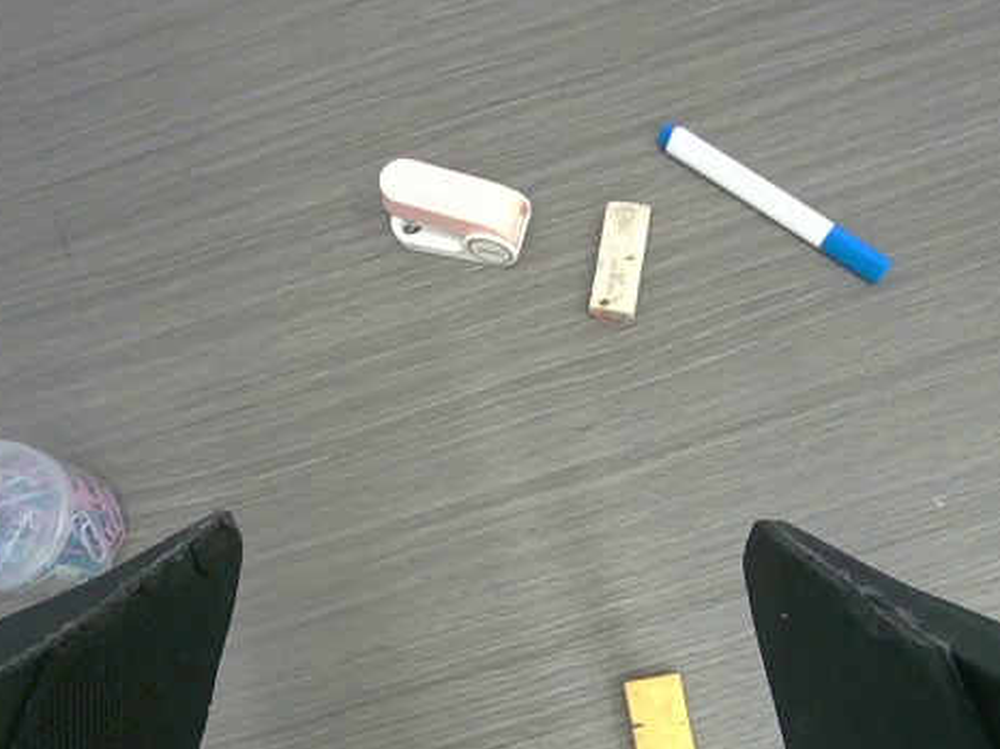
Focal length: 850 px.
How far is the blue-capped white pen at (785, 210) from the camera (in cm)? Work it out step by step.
Physical size ≈ 12.2 cm
Edge pixels: (661, 131), (885, 274)
Size in the image = sqrt((885 - 661)^2 + (274 - 131)^2) = 266 px
Distance from the camera = focal length * physical size / size in the image = 850 * 12.2 / 266 = 39.0 cm
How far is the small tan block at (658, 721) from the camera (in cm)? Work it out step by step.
Physical size ≈ 2.2 cm
Edge pixels: (631, 726), (688, 716)
Size in the image = sqrt((688 - 631)^2 + (726 - 716)^2) = 58 px
Distance from the camera = focal length * physical size / size in the image = 850 * 2.2 / 58 = 32.2 cm
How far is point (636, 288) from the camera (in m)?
0.372
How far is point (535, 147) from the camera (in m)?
0.410
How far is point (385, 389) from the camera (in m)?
0.382
